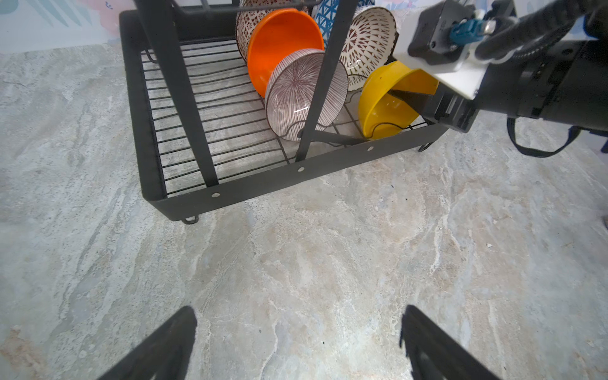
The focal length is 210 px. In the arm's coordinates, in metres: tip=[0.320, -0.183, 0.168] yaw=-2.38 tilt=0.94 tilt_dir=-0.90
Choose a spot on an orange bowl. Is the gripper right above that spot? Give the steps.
Orange bowl: pixel (286, 32)
Spot straight below the gripper: (279, 313)
Error right in the image ≈ -0.006 m, after correcting for the viewing angle (in raw pixels, the point is right of the landing spot)
Error up in the image ≈ 0.315 m
Image right, in the arm's axes = (cos(yaw), sin(yaw)) = (cos(-2.38), sin(-2.38)) = (-0.724, -0.690)
Image up, in the arm's axes = (-sin(yaw), cos(yaw)) = (0.690, -0.724)
Move = error right · image right + error up · image up = -0.006 · (-0.724, -0.690) + 0.315 · (0.690, -0.724) = (0.222, -0.224) m
New position = tip + move = (0.320, -0.183) + (0.222, -0.224) = (0.542, -0.407) m
Length of the move = √(0.222² + (-0.224)²) = 0.315 m
Lined up (within 0.02 m)? 0.315 ≥ 0.02, so no
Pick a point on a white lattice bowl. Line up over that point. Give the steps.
White lattice bowl: pixel (370, 40)
Spot straight below the gripper: (279, 313)
Error right in the image ≈ 0.139 m
Error up in the image ≈ 0.382 m
Image right, in the arm's axes = (cos(yaw), sin(yaw)) = (cos(-2.38), sin(-2.38)) = (-0.724, -0.690)
Image up, in the arm's axes = (-sin(yaw), cos(yaw)) = (0.690, -0.724)
Move = error right · image right + error up · image up = 0.139 · (-0.724, -0.690) + 0.382 · (0.690, -0.724) = (0.163, -0.372) m
New position = tip + move = (0.320, -0.183) + (0.163, -0.372) = (0.483, -0.555) m
Length of the move = √(0.163² + (-0.372)²) = 0.406 m
Lined up before moving (within 0.02 m)? 0.406 ≥ 0.02, so no
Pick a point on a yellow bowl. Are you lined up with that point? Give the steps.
Yellow bowl: pixel (387, 115)
Spot straight below the gripper: (279, 313)
Error right in the image ≈ 0.161 m
Error up in the image ≈ 0.257 m
Image right, in the arm's axes = (cos(yaw), sin(yaw)) = (cos(-2.38), sin(-2.38)) = (-0.724, -0.690)
Image up, in the arm's axes = (-sin(yaw), cos(yaw)) = (0.690, -0.724)
Move = error right · image right + error up · image up = 0.161 · (-0.724, -0.690) + 0.257 · (0.690, -0.724) = (0.061, -0.297) m
New position = tip + move = (0.320, -0.183) + (0.061, -0.297) = (0.381, -0.480) m
Length of the move = √(0.061² + (-0.297)²) = 0.303 m
Lined up (within 0.02 m)? 0.303 ≥ 0.02, so no
